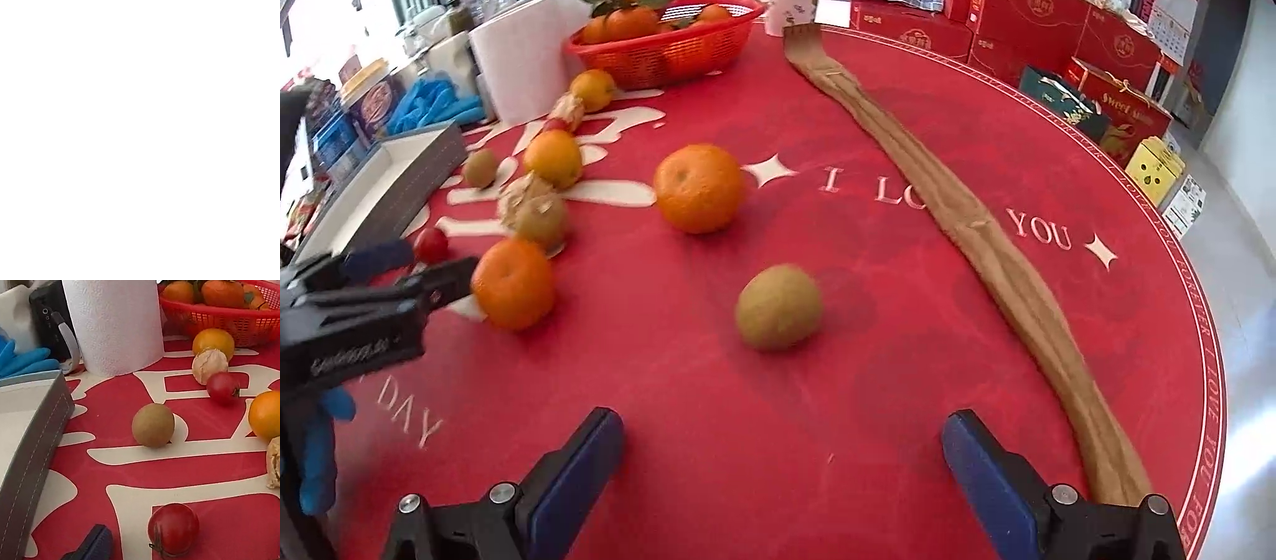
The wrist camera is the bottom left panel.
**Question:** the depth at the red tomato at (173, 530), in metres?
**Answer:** 0.095 metres.

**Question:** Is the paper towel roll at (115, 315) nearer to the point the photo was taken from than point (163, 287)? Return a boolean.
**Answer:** True

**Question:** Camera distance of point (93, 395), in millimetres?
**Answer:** 207 millimetres.

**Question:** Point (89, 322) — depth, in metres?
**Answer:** 0.190 metres.

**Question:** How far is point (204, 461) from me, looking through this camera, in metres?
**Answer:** 0.141 metres.

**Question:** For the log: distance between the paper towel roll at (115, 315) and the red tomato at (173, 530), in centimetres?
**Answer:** 16.0 centimetres.

